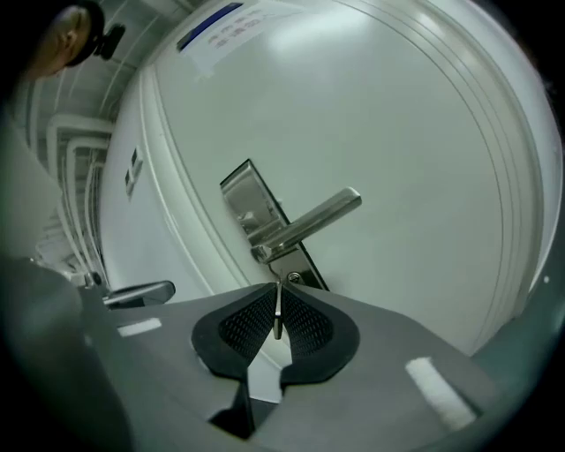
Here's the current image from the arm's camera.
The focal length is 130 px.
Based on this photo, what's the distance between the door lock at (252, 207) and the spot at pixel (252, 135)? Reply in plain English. The estimated distance from the spot at pixel (252, 135) to the door lock at (252, 207) is 11.3 cm.
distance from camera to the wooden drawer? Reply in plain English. I can't find the wooden drawer in this picture.
